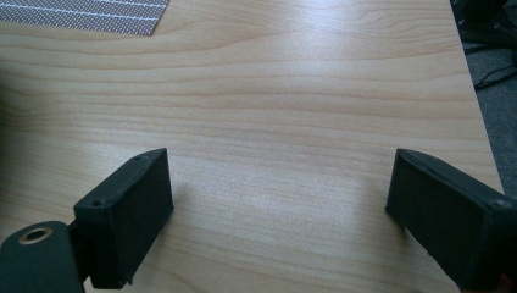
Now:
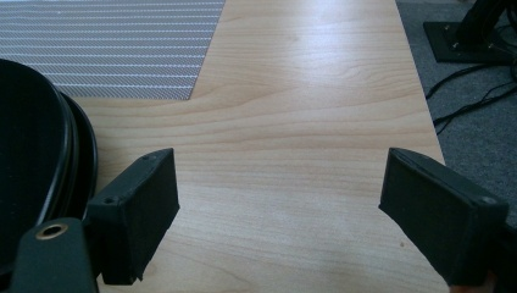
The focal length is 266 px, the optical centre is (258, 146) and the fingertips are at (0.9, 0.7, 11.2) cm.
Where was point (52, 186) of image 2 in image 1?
out of view
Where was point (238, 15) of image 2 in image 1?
out of view
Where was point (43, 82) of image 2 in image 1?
out of view
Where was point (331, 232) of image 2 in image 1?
[331, 229]
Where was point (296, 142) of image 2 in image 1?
[292, 101]
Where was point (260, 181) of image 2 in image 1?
[238, 151]
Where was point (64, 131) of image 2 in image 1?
out of view
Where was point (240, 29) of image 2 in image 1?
out of view
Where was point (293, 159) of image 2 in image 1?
[286, 124]
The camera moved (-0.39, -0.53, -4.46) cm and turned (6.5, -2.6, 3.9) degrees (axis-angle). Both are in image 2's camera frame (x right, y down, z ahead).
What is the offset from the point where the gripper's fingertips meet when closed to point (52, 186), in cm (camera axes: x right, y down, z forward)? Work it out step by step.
Same point in image 1: out of view, so can't triangulate
Depth by eye ≈ 11.3 cm
Right of the camera = (x - centre x) * depth / focal length = (52 - 258) * 11.3 / 266 = -8.8 cm
Down from the camera = (y - centre y) * depth / focal length = (186 - 146) * 11.3 / 266 = 1.7 cm
Offset = (right, down, depth) - fingertips = (-8.8, 1.7, 11.3) - (0.9, 0.7, 11.2) = (-9.7, 1.0, 0.1) cm
Between the fingers? no
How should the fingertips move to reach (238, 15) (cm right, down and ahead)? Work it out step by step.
Same point in image 1: out of view, so can't triangulate
Depth by eye ≈ 26.1 cm
Right of the camera = (x - centre x) * depth / focal length = (238 - 258) * 26.1 / 266 = -2.0 cm
Down from the camera = (y - centre y) * depth / focal length = (15 - 146) * 26.1 / 266 = -12.9 cm
Offset = (right, down, depth) - fingertips = (-2.0, -12.9, 26.1) - (0.9, 0.7, 11.2) = (-2.9, -13.6, 14.9) cm
Between the fingers? no
